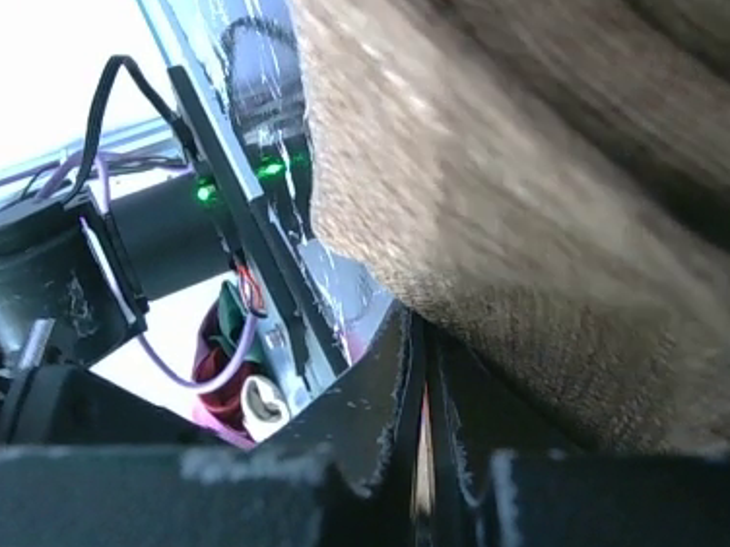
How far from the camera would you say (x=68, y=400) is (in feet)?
0.668

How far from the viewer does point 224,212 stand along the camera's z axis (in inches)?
16.87

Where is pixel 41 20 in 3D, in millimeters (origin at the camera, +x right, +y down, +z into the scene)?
(-277, -218, 662)

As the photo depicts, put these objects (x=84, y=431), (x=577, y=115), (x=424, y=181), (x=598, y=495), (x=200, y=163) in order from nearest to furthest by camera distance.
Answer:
(x=598, y=495), (x=577, y=115), (x=424, y=181), (x=84, y=431), (x=200, y=163)

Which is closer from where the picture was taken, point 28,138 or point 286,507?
point 286,507

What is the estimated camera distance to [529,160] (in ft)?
0.213

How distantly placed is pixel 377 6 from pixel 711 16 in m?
0.029

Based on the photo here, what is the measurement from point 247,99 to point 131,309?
18.4 cm

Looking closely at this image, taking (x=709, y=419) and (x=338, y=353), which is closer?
(x=709, y=419)

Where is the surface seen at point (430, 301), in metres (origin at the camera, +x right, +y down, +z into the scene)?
(0.009, 0.004, 0.107)

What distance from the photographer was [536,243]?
7.4 centimetres

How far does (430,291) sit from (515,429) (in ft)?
0.089

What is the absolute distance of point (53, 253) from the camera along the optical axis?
15.49 inches

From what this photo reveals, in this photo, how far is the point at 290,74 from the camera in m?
0.209

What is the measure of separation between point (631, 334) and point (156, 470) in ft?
0.169

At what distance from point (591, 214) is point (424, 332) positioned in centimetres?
5.9

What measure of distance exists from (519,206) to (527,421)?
0.088ft

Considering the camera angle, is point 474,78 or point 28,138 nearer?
point 474,78

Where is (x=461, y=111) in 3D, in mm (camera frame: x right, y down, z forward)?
(9, -15, 68)

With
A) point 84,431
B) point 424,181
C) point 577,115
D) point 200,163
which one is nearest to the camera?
point 577,115

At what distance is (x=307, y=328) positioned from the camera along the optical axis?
0.395m

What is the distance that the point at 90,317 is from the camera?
0.408 meters

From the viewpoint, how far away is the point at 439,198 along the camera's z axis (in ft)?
0.271
